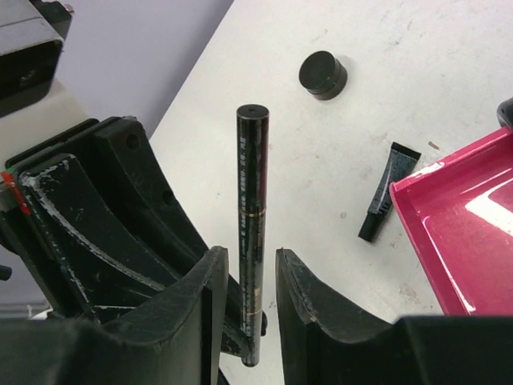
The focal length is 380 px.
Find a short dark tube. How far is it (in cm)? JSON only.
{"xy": [381, 190], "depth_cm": 36.3}
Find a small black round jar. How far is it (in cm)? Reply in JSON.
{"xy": [324, 74], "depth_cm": 41.0}
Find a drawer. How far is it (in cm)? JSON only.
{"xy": [485, 242], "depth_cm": 20.1}
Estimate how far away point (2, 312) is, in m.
0.620
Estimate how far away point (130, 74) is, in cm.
57.8
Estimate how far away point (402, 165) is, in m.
0.360
